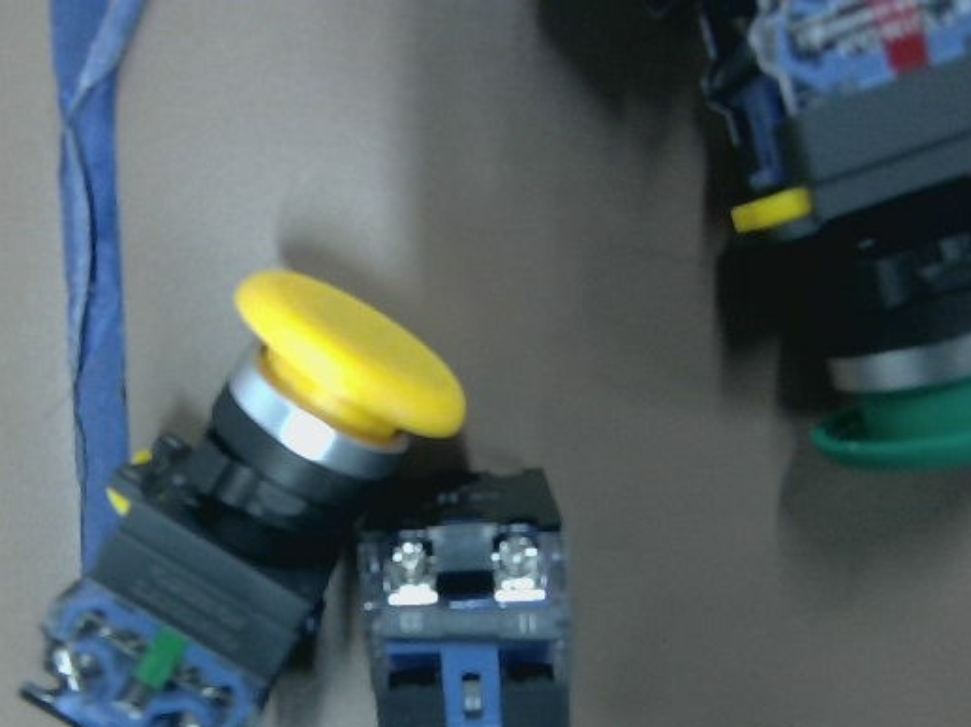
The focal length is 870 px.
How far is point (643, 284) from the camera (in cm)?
14.9
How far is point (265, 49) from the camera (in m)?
0.143
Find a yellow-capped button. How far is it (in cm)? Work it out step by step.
Location: (342, 357)
Edge pixels: (236, 291), (455, 433)
Size in the image = √((455 − 236)² + (433 − 291)²) = 261 px
Actual size ≈ 3.8 cm
Depth = focal length × actual size / size in the image = 870 × 3.8 / 261 = 12.7 cm
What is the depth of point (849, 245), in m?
0.121
